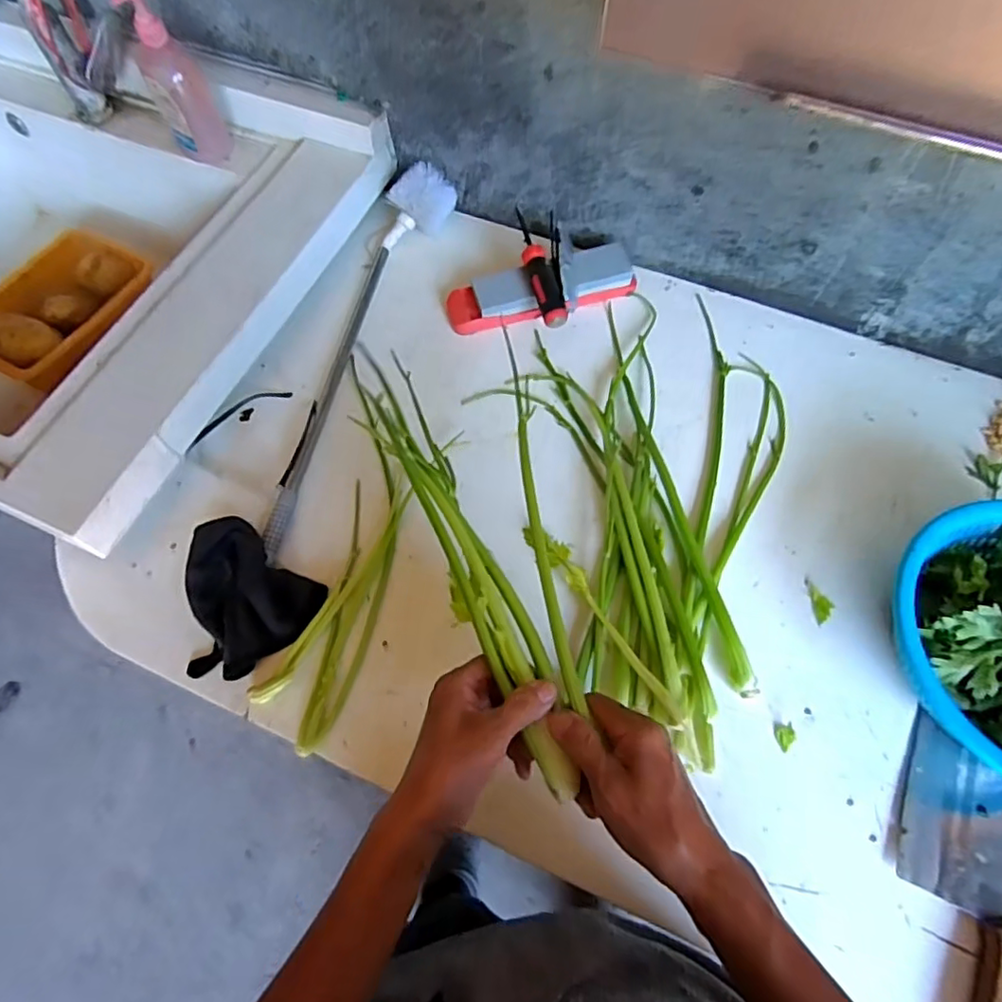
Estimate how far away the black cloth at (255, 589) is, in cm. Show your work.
Edge pixels: (234, 516), (234, 681)
Real size ~ 16.5 cm
Size in pixels = 681 - 516 = 165 px
Focal length ~ 590 px
Depth = focal length * real size / size in pixels = 590 * 16.5 / 165 = 59.0 cm
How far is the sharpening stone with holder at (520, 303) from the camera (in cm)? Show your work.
Edge pixels: (444, 308), (632, 265)
Real size ~ 24.5 cm
Size in pixels = sqrt((632 - 444)**2 + (308 - 265)**2) = 193 px
Depth = focal length * real size / size in pixels = 590 * 24.5 / 193 = 74.9 cm
